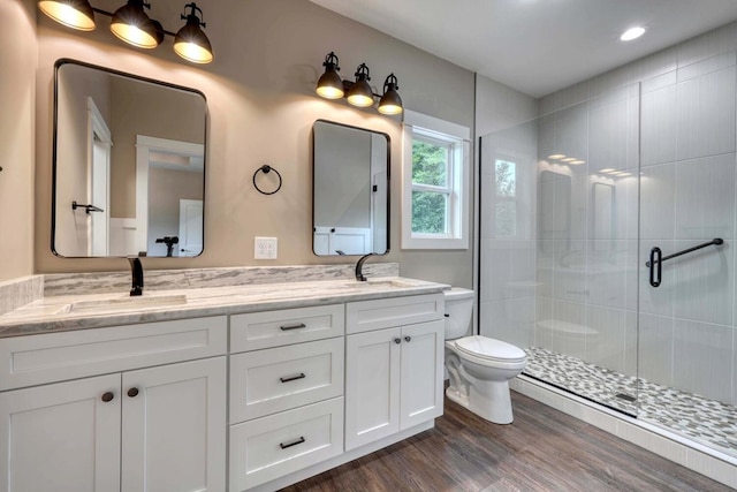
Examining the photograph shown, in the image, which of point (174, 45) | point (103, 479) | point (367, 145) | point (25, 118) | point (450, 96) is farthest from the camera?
point (450, 96)

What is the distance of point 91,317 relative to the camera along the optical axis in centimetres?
107

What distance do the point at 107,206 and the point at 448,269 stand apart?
2.30m

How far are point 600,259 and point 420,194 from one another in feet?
5.58

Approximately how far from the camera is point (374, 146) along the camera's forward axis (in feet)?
7.50

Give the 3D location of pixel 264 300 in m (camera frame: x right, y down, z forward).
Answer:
(-0.46, 0.24, 1.39)

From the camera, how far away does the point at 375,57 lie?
2.29 meters

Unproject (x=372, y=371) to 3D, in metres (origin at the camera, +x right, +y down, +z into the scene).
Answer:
(0.02, 0.66, 1.67)

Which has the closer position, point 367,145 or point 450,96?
point 367,145

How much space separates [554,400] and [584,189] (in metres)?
1.82

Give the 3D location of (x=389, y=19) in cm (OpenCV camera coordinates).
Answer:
(15, -155, 216)

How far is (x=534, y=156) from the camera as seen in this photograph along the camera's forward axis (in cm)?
314

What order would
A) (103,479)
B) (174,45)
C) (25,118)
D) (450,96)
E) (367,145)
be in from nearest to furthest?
(103,479)
(25,118)
(174,45)
(367,145)
(450,96)

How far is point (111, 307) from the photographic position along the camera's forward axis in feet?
4.54

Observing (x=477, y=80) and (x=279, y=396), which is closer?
(x=279, y=396)

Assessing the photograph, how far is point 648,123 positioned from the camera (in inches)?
97.7

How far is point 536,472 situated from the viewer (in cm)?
159

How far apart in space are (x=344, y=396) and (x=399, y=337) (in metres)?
0.42

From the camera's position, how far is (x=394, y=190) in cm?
238

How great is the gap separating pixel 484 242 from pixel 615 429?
1.56 metres

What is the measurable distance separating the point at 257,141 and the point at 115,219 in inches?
32.4

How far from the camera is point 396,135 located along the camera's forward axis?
2393 millimetres

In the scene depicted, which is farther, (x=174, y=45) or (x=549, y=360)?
(x=549, y=360)
